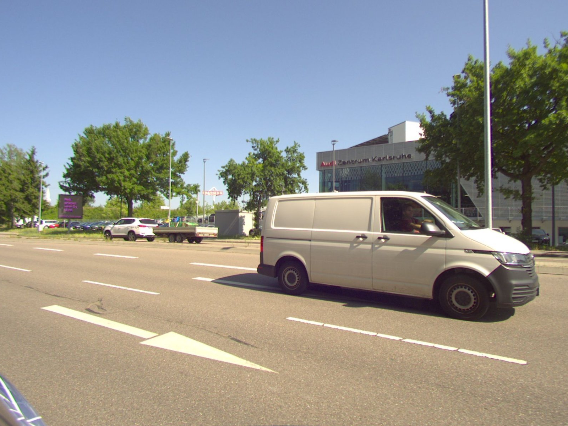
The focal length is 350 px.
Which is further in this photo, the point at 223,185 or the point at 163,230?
the point at 223,185

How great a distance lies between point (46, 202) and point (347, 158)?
5048 cm

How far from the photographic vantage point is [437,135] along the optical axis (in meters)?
23.4

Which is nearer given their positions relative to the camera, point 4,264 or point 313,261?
point 313,261

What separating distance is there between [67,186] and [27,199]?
21113 mm

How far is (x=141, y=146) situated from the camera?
4285 cm

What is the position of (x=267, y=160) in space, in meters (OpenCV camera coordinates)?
(-1.52, -4.79, 33.16)

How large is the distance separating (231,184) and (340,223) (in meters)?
24.9

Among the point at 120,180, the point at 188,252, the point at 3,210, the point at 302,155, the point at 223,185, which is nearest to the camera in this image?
the point at 188,252

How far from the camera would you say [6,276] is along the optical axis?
9498 millimetres

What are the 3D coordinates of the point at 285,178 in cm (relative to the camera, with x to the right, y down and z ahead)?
(15, -289, 3046)

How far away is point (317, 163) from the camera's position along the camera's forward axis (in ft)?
163

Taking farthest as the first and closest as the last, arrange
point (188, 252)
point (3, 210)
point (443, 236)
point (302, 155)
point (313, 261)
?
point (3, 210)
point (302, 155)
point (188, 252)
point (313, 261)
point (443, 236)

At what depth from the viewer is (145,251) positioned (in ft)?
53.4

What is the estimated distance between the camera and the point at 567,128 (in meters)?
17.0

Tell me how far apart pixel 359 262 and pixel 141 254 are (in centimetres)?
1169

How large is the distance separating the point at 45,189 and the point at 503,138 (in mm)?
64772

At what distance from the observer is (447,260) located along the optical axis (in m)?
5.27

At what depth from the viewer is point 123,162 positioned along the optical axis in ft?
130

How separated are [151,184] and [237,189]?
22.1 metres

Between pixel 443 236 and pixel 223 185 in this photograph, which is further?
pixel 223 185

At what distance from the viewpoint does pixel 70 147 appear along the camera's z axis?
39561mm

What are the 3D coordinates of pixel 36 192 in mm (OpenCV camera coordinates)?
(-40213, -3176, 57869)
